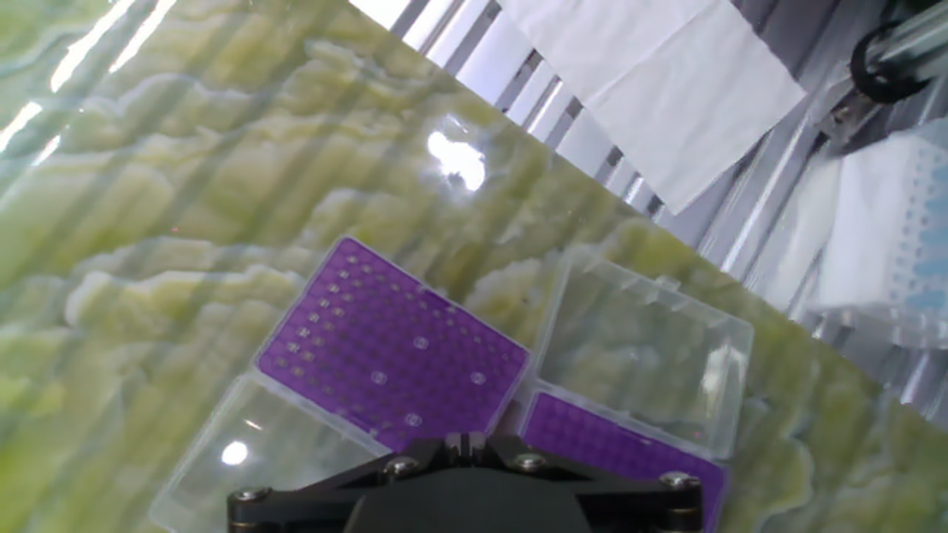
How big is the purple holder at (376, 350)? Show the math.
Actual size ≈ 11.9 cm
Opposite edges: (300, 300), (492, 424)
Size in pixels = √((492 − 300)² + (424 − 300)²) = 229 px
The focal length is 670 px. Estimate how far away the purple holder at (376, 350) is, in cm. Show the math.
Distance from the camera = focal length × actual size / size in pixels = 670 × 11.9 / 229 = 34.8 cm
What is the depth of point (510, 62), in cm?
43.5
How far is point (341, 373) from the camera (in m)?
0.340
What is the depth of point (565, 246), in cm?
42.4
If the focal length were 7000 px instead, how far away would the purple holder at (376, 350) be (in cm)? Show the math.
Distance from the camera = focal length × actual size / size in pixels = 7000 × 11.9 / 229 = 363.8 cm
